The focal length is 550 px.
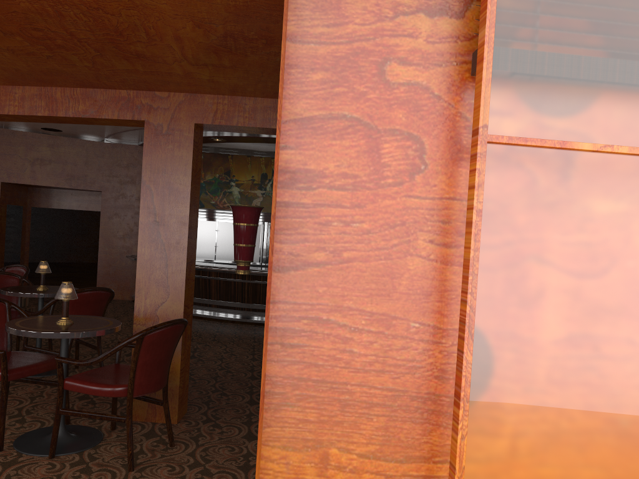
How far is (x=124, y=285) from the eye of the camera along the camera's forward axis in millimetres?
12669

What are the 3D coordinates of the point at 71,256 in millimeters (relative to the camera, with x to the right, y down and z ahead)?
(-10647, 407, 23751)

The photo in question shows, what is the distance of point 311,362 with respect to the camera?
131 centimetres

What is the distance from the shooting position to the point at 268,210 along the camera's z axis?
13259 millimetres

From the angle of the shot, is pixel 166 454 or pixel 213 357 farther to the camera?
pixel 213 357

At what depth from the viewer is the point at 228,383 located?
191 inches

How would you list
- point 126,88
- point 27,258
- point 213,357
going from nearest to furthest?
point 126,88, point 213,357, point 27,258

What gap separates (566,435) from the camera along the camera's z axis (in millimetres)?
1256

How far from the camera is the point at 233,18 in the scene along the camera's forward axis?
93.2 inches

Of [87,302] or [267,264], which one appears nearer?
[87,302]

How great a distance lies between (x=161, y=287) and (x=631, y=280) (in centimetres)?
308

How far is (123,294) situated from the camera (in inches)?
499

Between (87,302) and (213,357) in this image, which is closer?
(87,302)

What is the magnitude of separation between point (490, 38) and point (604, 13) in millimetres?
278

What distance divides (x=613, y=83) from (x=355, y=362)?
2.84ft

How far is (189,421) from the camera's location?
3838 mm

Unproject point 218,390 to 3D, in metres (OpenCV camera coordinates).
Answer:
(-0.85, 1.20, 4.62)

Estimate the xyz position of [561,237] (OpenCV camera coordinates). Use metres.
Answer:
(0.54, -0.02, 1.24)

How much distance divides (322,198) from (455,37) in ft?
1.63

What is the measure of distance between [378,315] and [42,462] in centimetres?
262

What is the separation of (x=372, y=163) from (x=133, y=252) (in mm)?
12193

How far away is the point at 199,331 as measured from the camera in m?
9.39

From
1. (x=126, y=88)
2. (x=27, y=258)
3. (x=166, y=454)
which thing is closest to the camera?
(x=166, y=454)
